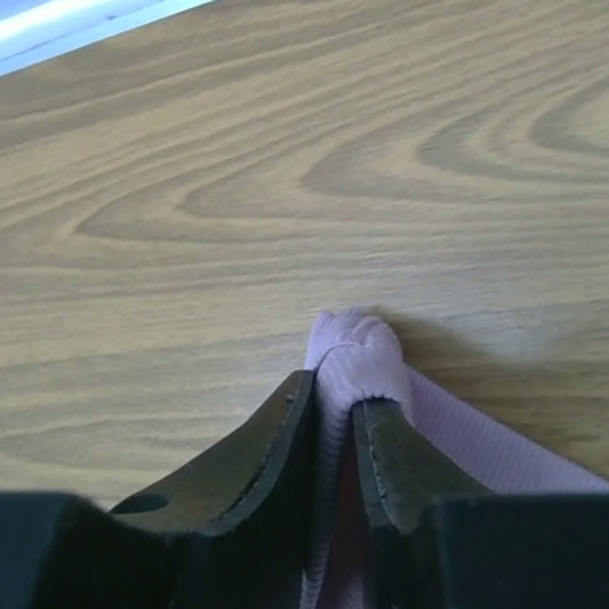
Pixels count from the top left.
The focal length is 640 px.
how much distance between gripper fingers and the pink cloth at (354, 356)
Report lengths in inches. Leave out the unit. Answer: 0.3
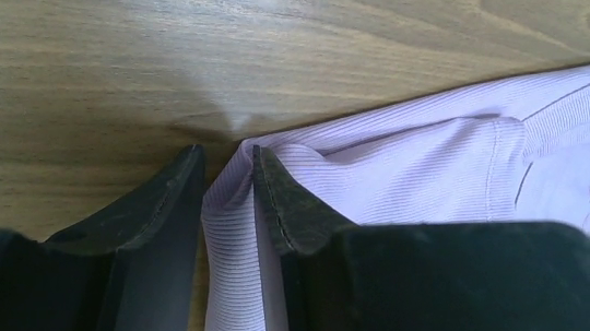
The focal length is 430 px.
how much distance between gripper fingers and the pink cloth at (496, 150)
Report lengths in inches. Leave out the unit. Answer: 5.9
